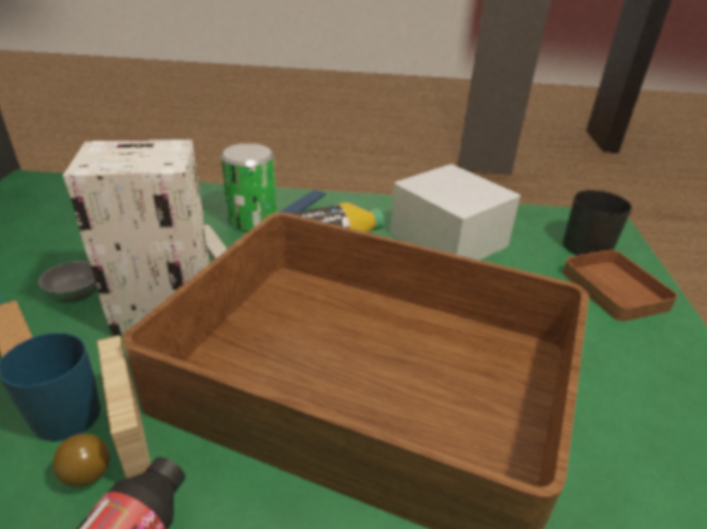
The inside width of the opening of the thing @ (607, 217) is 8 centimeters.
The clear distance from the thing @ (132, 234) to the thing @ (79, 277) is 3 centimeters.
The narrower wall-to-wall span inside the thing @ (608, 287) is 9 centimeters.
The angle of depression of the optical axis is 33 deg.
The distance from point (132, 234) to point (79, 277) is 20 centimeters.
